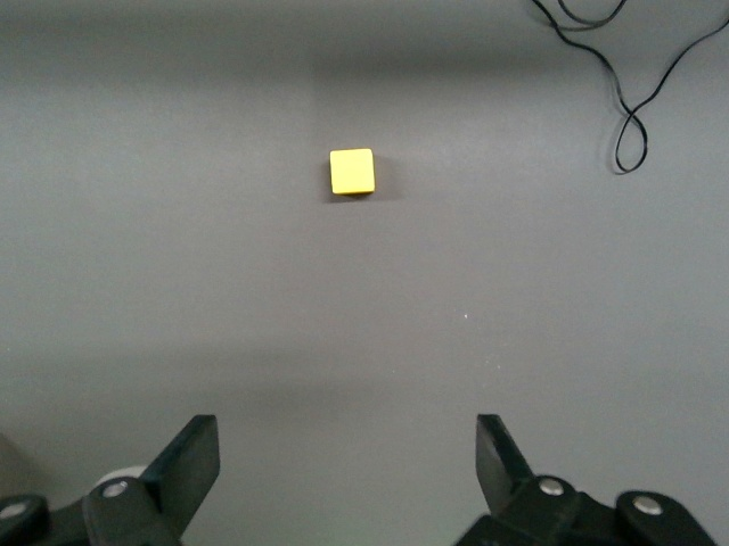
The surface at 696,457 and the surface at 627,131 are 46.0 centimetres apart.
The estimated depth of the surface at 273,232 from the camera is 58.3 centimetres.
In this image, the depth of the block near 351,171 is roughly 52.4 centimetres.
In this image, the depth of the surface at 91,439 is roughly 63.2 centimetres.
The distance separating the block near 351,171 and the surface at 91,439 is roughly 53.6 centimetres.
The range from the camera to the surface at 335,221 is 57.9 centimetres.
